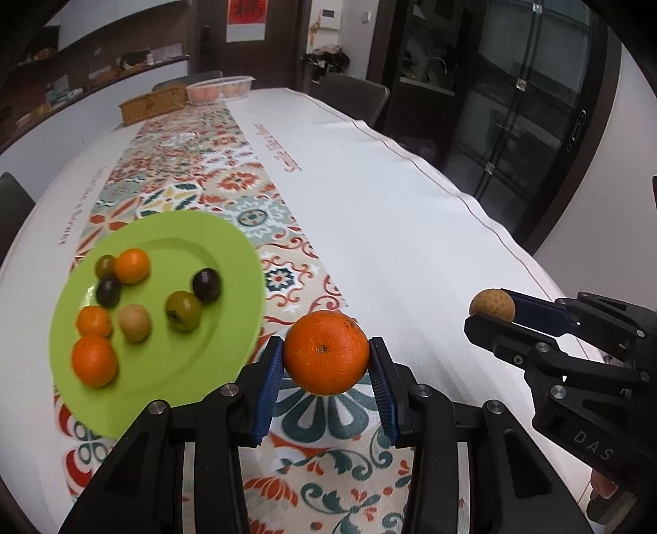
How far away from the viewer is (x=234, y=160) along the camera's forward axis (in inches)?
13.78

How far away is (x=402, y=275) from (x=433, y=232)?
9.3 centimetres

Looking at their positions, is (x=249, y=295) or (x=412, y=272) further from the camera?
(x=412, y=272)

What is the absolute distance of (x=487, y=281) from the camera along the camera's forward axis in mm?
242

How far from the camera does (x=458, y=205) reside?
33.6 centimetres

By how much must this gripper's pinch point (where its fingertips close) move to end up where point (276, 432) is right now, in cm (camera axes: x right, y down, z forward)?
(-3.0, 6.1, 0.6)

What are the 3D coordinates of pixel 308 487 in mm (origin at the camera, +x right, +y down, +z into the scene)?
(-11, 126, 115)

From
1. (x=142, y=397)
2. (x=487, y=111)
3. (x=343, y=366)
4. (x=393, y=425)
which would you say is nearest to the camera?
(x=393, y=425)

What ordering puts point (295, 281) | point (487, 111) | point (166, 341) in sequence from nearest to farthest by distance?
point (166, 341)
point (295, 281)
point (487, 111)

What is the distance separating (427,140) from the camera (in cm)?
203.5

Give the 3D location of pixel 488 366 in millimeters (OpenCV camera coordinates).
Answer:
(142, 75, 177)

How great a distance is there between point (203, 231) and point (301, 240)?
9.6 centimetres

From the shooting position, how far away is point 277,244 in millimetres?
239

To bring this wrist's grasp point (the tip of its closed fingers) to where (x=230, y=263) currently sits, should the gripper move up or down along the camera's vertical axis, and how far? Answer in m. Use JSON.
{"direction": "up", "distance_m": 0.048}

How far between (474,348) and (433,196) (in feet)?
0.791

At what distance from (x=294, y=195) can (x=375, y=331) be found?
0.194 m

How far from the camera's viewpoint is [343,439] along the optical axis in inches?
5.39

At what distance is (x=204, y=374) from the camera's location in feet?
0.454

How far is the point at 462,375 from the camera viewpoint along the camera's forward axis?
0.171m

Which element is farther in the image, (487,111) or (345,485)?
(487,111)

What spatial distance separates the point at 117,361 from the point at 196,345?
6.8 centimetres

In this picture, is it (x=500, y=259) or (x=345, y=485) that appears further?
(x=500, y=259)

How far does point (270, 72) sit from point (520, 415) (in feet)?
8.495

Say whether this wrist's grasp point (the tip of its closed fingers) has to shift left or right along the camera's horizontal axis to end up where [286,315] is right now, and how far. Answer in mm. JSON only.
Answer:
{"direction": "left", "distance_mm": 30}

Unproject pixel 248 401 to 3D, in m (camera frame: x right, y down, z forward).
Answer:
(-0.025, 0.039, 0.071)

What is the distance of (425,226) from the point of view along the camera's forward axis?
0.287 m

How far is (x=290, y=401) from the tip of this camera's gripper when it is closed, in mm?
54
